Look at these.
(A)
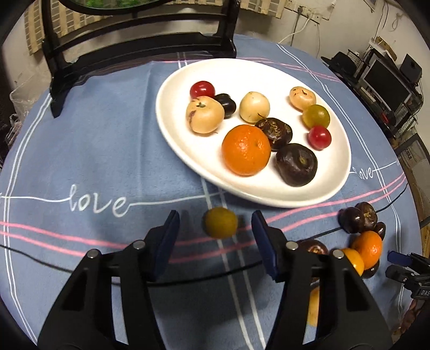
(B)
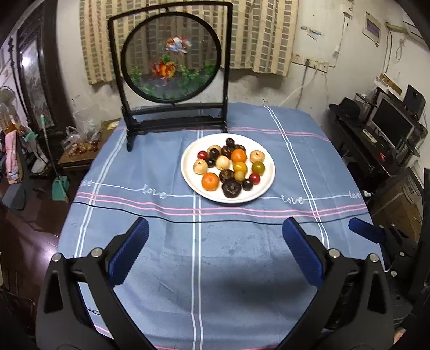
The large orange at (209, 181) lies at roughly 0.40 meters from the camera.
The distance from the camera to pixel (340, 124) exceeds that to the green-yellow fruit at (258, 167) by 0.57 meters.
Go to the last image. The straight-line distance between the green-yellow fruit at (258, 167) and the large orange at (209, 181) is 0.14 meters.
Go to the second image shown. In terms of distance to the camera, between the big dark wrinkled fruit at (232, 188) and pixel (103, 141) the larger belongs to pixel (103, 141).
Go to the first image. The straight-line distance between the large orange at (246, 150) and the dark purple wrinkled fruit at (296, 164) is 0.05 meters.
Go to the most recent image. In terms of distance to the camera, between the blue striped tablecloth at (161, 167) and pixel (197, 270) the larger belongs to the blue striped tablecloth at (161, 167).
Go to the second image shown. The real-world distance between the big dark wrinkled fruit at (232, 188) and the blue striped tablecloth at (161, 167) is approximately 0.22 meters.
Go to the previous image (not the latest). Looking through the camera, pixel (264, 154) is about 0.14 meters away.
